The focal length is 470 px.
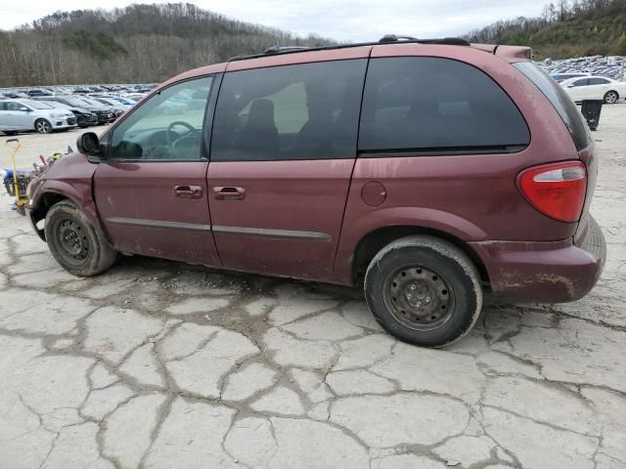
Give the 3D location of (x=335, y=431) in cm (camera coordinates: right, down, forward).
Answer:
(11, 96, 230)

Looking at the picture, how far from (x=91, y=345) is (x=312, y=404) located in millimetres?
1612

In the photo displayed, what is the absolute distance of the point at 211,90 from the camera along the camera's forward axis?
11.2 feet

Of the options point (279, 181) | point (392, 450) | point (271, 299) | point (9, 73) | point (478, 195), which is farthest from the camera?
point (9, 73)

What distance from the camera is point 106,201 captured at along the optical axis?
153 inches

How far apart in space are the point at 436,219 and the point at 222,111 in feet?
5.51

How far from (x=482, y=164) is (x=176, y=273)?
287 centimetres

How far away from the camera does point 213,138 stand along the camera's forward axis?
3340 mm

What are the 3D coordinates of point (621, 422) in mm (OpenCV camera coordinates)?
(1474, 899, 2268)

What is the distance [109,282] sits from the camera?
163 inches

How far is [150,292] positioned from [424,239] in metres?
2.35

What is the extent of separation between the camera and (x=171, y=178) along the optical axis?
3.47 meters

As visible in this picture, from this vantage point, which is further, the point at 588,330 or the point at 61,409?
the point at 588,330

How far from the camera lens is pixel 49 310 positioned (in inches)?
145

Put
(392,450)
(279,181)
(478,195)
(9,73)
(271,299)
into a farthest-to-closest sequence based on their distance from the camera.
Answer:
(9,73)
(271,299)
(279,181)
(478,195)
(392,450)

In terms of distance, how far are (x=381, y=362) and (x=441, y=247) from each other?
0.77 meters

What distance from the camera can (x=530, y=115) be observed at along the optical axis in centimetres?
246

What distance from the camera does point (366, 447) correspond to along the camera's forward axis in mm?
2195

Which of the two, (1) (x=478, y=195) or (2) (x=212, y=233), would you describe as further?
(2) (x=212, y=233)

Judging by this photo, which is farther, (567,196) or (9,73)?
(9,73)

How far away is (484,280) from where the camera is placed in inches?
111

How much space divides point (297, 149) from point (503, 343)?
1.78 metres

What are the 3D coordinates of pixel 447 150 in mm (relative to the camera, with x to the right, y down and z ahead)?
(740, -460, 2613)
